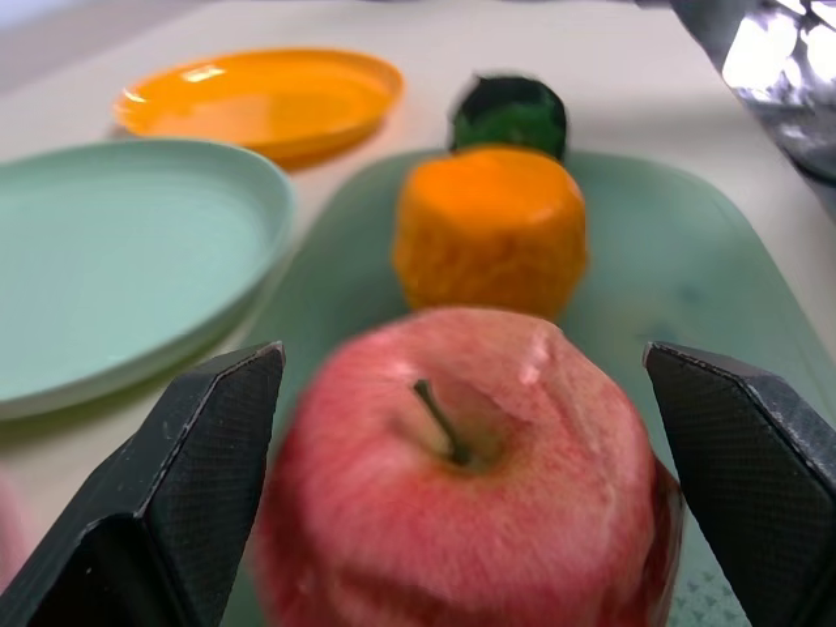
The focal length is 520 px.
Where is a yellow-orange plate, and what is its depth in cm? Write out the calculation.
Location: (341, 107)
Edges: (115, 104), (391, 104)
Size in pixels = 391 − 115 = 276 px
Physical size ≈ 18.6 cm
Depth = focal length × physical size ÷ size in pixels = 520 × 18.6 ÷ 276 = 35.0 cm
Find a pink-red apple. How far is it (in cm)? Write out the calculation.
Location: (465, 477)
Edges: (272, 467), (662, 467)
Size in pixels = 662 − 272 = 390 px
Physical size ≈ 6.4 cm
Depth = focal length × physical size ÷ size in pixels = 520 × 6.4 ÷ 390 = 8.5 cm
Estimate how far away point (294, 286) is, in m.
0.215
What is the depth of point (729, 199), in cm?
26.4
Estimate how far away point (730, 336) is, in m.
0.190
